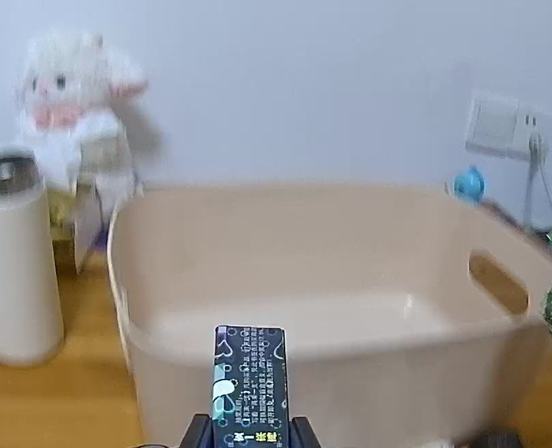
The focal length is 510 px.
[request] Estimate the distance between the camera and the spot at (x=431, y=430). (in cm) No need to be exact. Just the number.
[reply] 29
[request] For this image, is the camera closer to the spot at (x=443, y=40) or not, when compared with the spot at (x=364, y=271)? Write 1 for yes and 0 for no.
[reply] 0
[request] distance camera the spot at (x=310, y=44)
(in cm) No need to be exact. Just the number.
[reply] 67
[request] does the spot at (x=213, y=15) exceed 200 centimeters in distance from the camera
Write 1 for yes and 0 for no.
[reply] 0
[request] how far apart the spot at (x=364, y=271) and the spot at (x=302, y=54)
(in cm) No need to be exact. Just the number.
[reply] 35
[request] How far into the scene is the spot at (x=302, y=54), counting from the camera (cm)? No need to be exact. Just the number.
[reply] 68
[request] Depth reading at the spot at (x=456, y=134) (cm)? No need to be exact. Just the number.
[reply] 77
